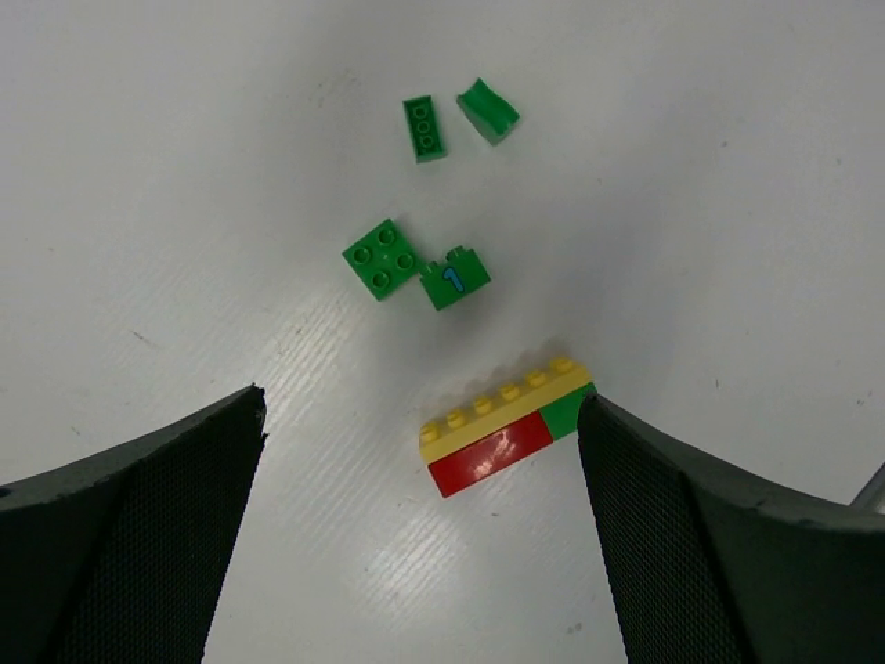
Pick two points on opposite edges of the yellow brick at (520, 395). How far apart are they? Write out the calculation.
Physical size: about 9.4 cm
Edge pixels: (419, 448), (581, 365)
Size in pixels = sqrt((581 - 419)^2 + (448 - 365)^2) = 182 px
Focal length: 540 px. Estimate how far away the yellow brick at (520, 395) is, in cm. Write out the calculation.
Distance = focal length * physical size / size in pixels = 540 * 9.4 / 182 = 27.9 cm
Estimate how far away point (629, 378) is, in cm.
30.9
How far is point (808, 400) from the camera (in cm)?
31.3
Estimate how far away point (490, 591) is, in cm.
31.1
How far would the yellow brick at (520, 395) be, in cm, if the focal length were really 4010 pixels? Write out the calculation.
Distance = focal length * physical size / size in pixels = 4010 * 9.4 / 182 = 207.1 cm
